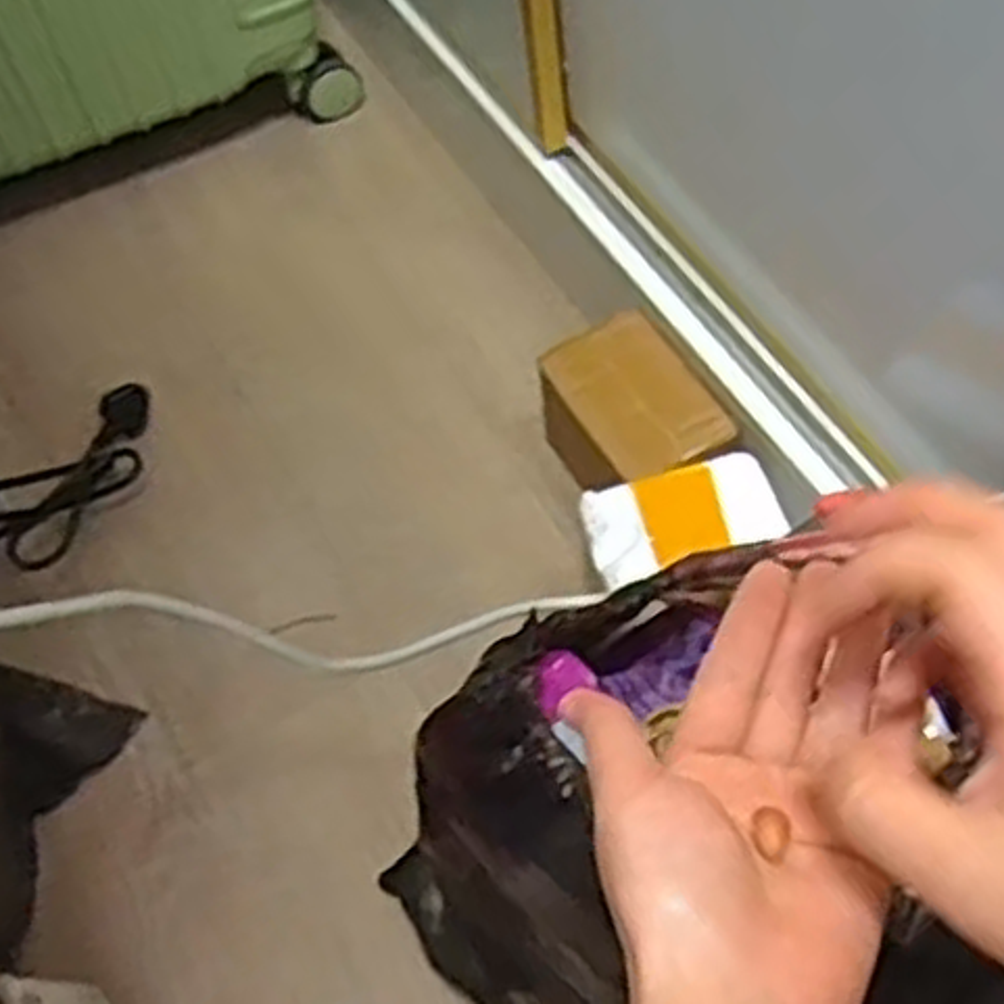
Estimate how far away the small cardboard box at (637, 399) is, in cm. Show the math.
Opposite edges: (549, 444), (695, 371)
True span ≈ 10.9 cm
Apparent span = √((695 − 549)² + (444 − 371)²) = 163 px
Focal length ≈ 1350 px
Depth = focal length × true span ÷ apparent span = 1350 × 10.9 ÷ 163 = 90.3 cm
